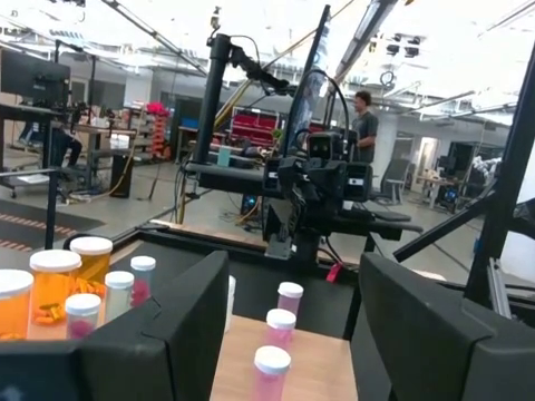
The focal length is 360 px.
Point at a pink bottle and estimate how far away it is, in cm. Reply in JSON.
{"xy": [273, 360], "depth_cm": 30.2}
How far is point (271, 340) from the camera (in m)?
0.361
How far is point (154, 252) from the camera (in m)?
0.669
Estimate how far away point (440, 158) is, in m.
4.460
